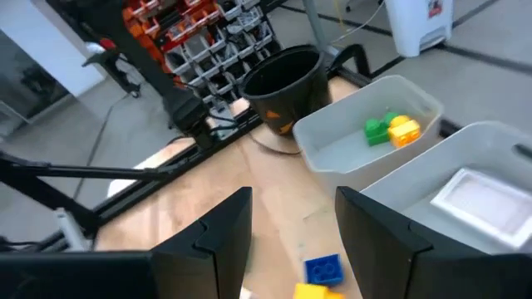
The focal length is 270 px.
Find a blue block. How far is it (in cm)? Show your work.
Location: (324, 273)
Endpoints: (305, 276), (340, 268)
Size in pixels = √((340 − 305)² + (276 − 268)²) = 36 px
Physical size ≈ 4.6 cm
Depth = focal length × physical size / size in pixels = 270 × 4.6 / 36 = 34.5 cm
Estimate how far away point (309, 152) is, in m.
0.501
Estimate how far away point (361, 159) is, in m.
0.456
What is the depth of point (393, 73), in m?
1.922
